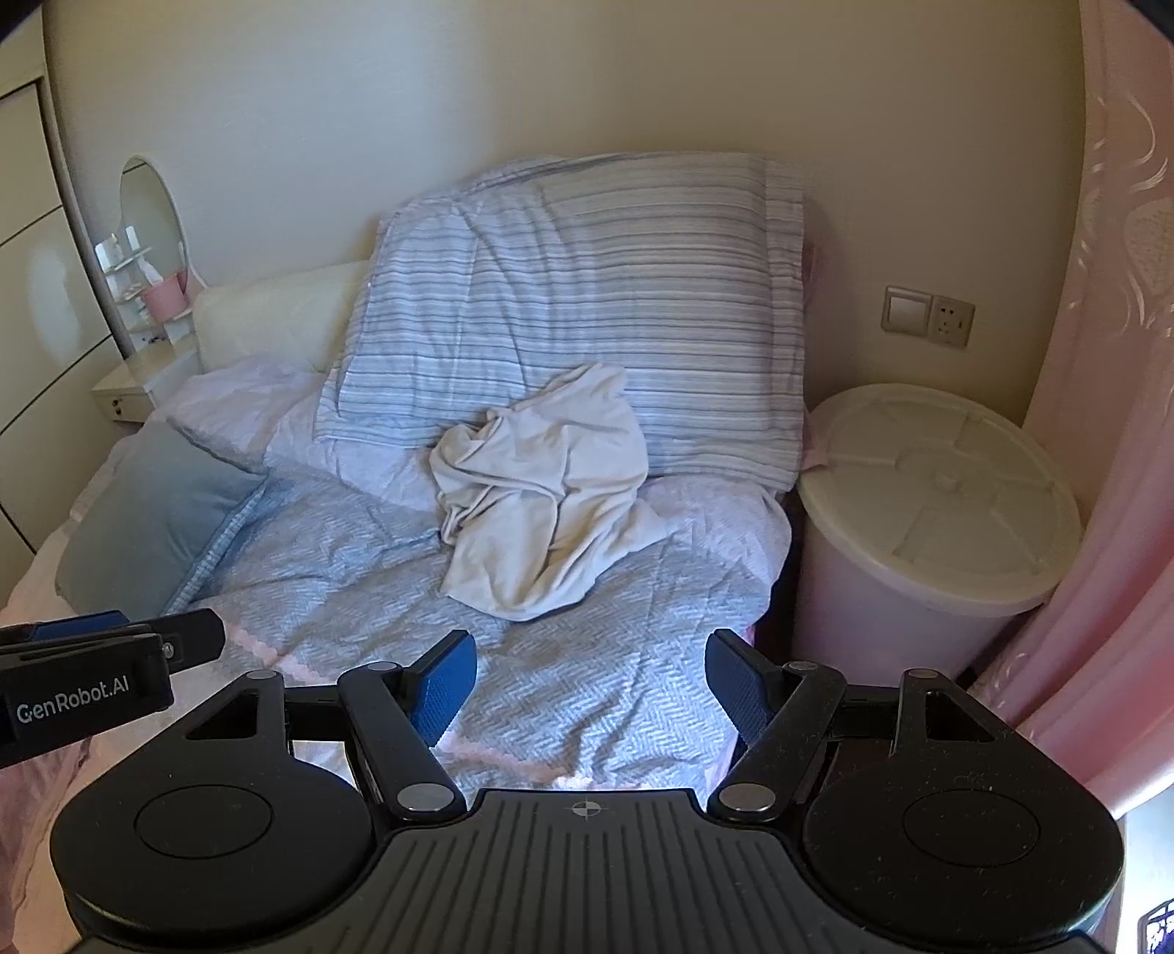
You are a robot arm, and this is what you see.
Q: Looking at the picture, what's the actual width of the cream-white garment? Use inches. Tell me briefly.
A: Around 11.1 inches, I'd say.
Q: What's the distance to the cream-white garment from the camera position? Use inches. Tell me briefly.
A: 26.8 inches, roughly.
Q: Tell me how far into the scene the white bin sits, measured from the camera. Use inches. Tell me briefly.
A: It's about 25.0 inches away.
